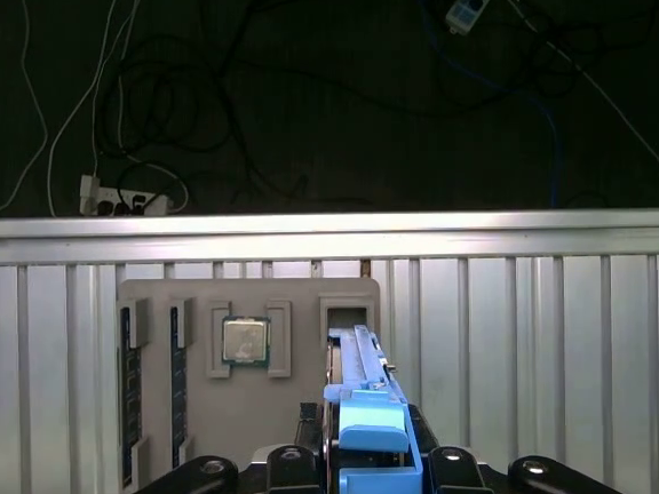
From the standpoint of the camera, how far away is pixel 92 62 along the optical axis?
3.997ft

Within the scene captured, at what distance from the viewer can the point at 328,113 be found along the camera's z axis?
1.212m

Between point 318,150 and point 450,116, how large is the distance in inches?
14.46

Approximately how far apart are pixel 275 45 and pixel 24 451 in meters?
1.103

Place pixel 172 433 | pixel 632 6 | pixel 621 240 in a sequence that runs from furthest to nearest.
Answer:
1. pixel 632 6
2. pixel 621 240
3. pixel 172 433

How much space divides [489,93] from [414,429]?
1.251 meters

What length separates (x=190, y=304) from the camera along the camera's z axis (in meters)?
0.352

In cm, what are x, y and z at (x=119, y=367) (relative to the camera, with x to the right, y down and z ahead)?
(-16.2, 9.3, 35.0)

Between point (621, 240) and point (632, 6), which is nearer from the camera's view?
point (621, 240)

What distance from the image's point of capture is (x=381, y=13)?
3.963 feet

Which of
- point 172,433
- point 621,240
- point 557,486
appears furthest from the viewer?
point 621,240

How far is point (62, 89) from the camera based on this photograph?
4.002 feet

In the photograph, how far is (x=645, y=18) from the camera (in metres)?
1.210

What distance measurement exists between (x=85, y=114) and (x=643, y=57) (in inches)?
60.04

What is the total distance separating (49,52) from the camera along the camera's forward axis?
1.221 meters

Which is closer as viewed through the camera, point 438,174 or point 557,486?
point 557,486

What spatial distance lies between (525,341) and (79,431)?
1.228ft

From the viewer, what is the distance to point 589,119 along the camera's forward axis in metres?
1.215

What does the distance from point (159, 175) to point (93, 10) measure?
481 mm

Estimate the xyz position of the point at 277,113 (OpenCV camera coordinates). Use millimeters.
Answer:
(-139, -356, 1212)

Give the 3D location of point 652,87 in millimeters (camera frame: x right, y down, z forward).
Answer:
(886, -438, 1213)

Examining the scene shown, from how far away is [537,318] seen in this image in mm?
372

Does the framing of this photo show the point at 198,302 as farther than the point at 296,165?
No
